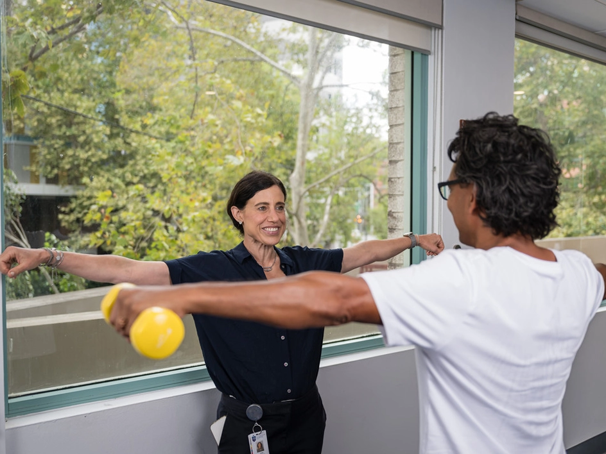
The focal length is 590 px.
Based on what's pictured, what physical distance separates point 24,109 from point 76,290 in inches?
32.4

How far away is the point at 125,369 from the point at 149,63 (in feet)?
10.5

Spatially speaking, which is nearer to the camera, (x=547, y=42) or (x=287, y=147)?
(x=547, y=42)

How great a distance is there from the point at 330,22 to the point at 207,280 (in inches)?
46.9

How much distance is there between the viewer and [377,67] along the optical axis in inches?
165

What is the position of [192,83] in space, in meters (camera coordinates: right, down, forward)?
(-0.98, -1.28, 5.34)

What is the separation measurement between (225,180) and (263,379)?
3859 millimetres

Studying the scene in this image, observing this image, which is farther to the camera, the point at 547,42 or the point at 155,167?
the point at 155,167

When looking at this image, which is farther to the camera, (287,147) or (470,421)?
(287,147)

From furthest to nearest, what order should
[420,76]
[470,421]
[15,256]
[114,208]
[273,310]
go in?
1. [114,208]
2. [420,76]
3. [15,256]
4. [470,421]
5. [273,310]

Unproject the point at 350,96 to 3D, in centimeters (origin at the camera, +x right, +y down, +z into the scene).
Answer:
(44, -122, 552)

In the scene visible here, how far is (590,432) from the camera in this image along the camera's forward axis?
3533 mm

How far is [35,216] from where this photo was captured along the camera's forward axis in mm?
2176

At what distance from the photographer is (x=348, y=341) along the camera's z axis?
264cm

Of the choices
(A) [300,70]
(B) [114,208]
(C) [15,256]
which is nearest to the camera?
(C) [15,256]

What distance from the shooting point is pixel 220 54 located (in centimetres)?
541

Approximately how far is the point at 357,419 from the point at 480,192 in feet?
5.42

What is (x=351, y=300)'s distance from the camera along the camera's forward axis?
93 centimetres

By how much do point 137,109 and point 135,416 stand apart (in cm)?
328

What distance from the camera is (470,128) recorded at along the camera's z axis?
113 cm

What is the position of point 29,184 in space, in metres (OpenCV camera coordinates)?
(-1.02, -0.16, 2.27)

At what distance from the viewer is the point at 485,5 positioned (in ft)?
9.42

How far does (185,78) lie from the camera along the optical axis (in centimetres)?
527
